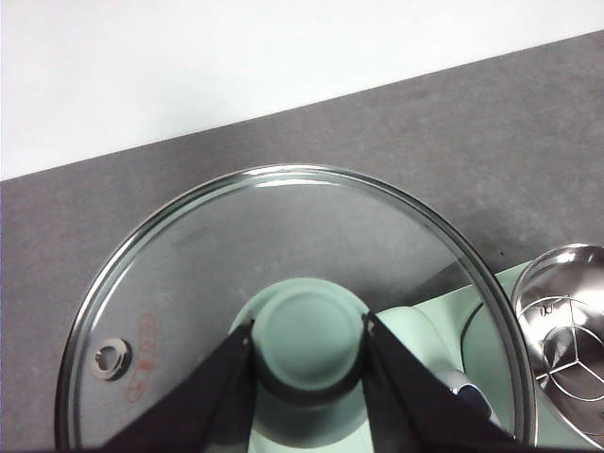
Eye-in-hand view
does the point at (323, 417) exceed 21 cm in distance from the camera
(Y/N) N
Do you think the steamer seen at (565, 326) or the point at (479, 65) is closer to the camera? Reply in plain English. Between the steamer seen at (565, 326) and the point at (479, 65), the one closer to the camera is the steamer seen at (565, 326).
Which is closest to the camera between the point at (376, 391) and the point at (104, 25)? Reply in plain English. Between the point at (104, 25) and the point at (376, 391), the nearer to the camera turns out to be the point at (376, 391).
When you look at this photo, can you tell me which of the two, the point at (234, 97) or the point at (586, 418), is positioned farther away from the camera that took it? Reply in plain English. In terms of distance to the camera, between the point at (234, 97) and the point at (586, 418) the larger belongs to the point at (234, 97).
